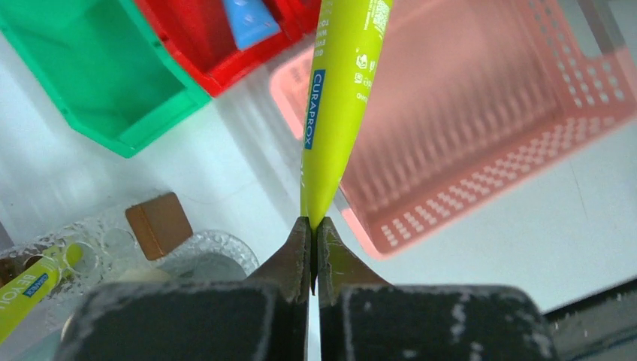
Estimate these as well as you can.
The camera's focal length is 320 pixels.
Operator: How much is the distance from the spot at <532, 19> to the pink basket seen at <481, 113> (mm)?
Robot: Around 109 millimetres, point to point.
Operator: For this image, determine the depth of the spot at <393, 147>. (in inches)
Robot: 15.1 inches from the camera.
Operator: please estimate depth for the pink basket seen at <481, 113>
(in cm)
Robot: Maybe 37.6 centimetres.
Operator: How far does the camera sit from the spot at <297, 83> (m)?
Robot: 0.352 metres.
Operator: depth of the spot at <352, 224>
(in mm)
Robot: Close to 313 millimetres.
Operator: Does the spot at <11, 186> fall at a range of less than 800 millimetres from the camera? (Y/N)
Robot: Y
